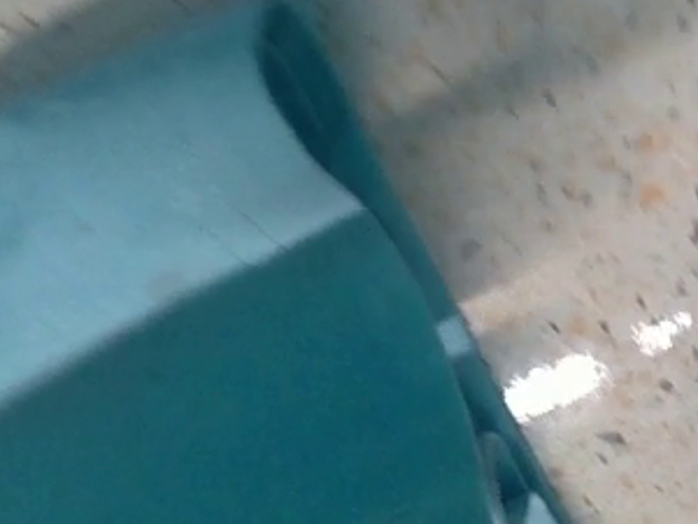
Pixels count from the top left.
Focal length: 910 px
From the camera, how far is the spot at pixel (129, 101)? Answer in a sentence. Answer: It's 13.7 centimetres away.
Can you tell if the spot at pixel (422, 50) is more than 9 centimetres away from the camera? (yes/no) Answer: yes
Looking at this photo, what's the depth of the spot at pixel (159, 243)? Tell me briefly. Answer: Depth: 14.3 centimetres.
